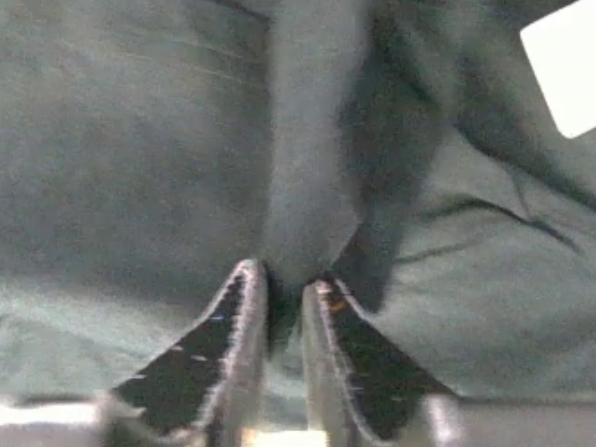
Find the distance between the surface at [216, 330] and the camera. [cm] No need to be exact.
11 cm
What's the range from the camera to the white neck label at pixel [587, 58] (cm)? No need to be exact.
18 cm
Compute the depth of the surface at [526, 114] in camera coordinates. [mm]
192 mm
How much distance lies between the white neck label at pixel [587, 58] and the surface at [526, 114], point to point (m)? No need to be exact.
0.02 m
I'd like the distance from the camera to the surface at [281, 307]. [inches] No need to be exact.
6 in
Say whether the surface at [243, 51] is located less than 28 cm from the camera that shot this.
yes
